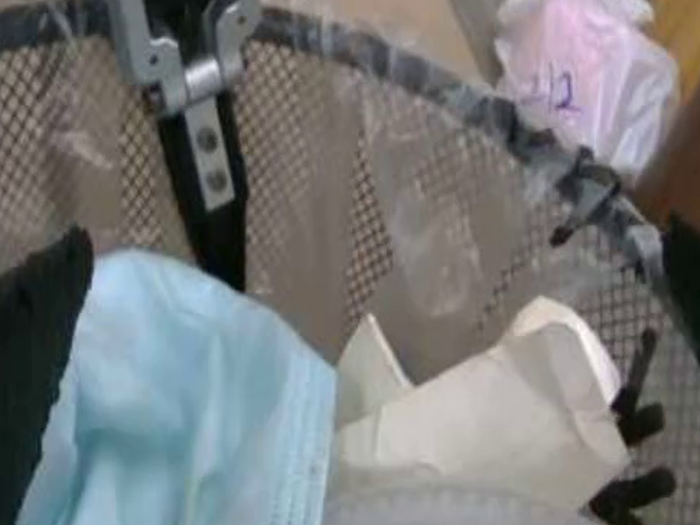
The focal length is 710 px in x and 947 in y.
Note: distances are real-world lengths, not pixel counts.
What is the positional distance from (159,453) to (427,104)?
10.9 centimetres

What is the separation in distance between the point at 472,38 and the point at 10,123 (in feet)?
4.173

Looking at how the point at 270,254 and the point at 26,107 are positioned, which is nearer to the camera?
the point at 26,107

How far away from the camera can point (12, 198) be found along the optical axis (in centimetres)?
19.2

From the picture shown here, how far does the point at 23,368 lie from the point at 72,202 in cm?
11.3

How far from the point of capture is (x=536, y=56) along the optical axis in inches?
48.21

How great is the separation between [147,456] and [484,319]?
3.98 inches

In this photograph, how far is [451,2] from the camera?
1.456 metres

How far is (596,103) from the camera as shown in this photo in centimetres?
120.5

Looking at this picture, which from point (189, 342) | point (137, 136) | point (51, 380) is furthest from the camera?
point (137, 136)

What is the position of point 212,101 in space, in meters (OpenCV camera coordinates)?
(-0.038, -0.033, 0.193)

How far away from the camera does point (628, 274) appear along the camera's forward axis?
0.188 m

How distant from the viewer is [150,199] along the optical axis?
0.692 feet

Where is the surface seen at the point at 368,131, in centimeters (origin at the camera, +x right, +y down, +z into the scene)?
(0.6, -3.0, 21.7)

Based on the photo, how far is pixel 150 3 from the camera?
0.548ft

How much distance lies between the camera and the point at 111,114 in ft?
0.661

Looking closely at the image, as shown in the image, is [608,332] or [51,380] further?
[608,332]

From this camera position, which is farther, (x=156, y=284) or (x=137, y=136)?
(x=137, y=136)

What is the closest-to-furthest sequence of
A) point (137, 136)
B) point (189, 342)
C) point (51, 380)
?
point (51, 380), point (189, 342), point (137, 136)

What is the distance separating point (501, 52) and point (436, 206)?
1.183 meters

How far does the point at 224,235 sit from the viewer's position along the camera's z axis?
0.211 metres

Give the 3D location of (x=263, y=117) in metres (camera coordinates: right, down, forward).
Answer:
(-0.027, -0.034, 0.216)

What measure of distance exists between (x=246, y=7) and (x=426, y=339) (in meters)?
0.090
